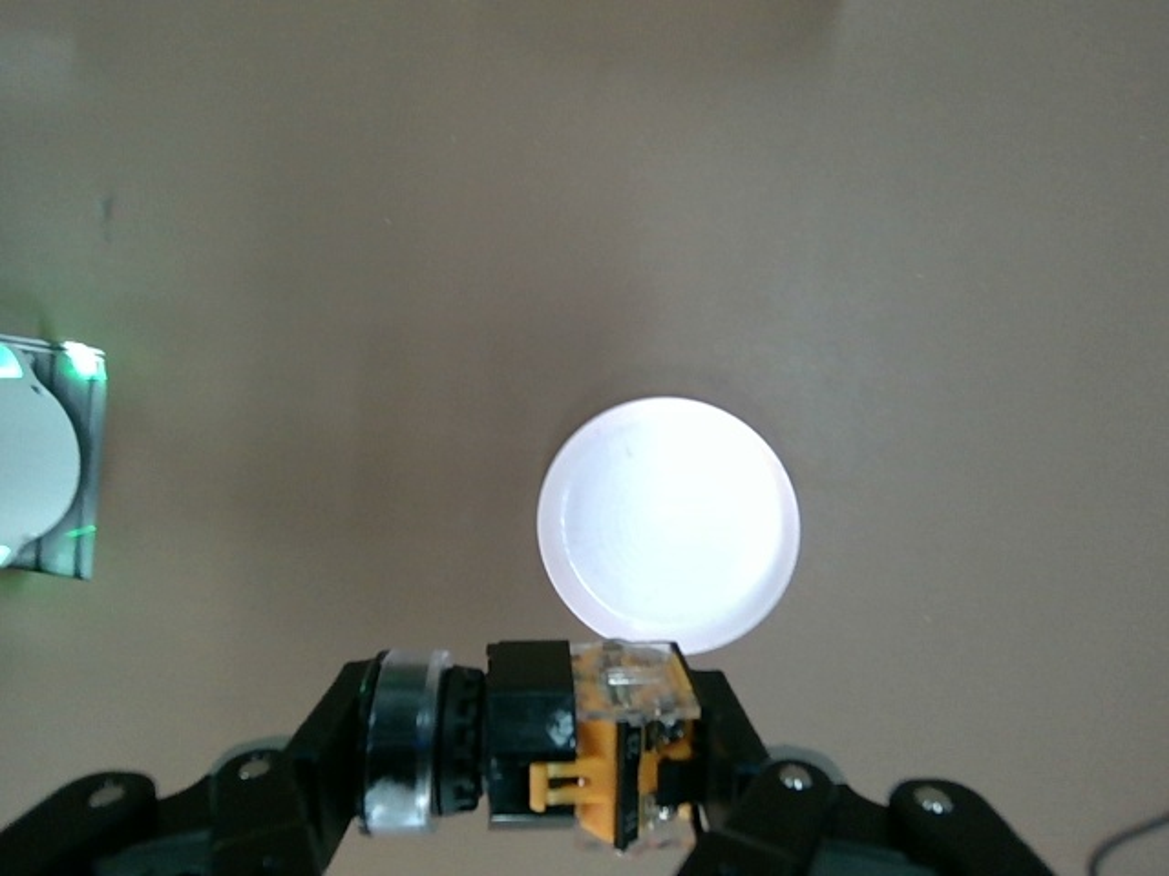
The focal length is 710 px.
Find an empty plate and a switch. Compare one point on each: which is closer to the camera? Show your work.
Empty plate: at (669, 526), depth ≈ 51.7 cm
Switch: at (589, 741), depth ≈ 13.2 cm
Depths: 13.2 < 51.7
Answer: switch
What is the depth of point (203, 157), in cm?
55.6
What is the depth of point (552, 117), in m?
0.516
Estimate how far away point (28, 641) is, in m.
0.607
